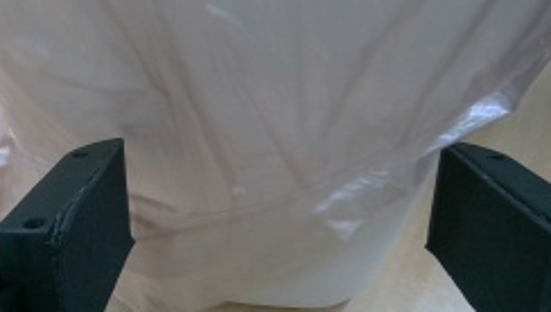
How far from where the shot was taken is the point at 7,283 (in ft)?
0.225

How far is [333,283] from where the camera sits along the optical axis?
0.162 meters

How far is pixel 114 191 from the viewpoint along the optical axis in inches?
3.76

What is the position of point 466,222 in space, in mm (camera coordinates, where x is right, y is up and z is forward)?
(36, -13, 95)

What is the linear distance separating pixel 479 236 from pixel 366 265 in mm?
80

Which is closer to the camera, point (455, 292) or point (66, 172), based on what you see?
point (66, 172)

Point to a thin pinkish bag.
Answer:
(238, 55)

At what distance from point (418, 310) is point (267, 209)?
73mm

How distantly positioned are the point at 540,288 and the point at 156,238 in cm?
10.1

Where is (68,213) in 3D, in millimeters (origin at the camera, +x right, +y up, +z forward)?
(-32, -9, 74)

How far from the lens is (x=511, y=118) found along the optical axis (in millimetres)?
231

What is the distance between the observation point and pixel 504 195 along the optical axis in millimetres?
84

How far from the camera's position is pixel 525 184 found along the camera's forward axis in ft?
0.287

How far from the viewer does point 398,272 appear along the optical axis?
17.8 cm

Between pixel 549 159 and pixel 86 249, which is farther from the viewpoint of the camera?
pixel 549 159

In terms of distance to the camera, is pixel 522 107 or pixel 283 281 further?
pixel 522 107

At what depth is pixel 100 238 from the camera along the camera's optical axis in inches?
3.43

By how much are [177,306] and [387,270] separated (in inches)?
2.96
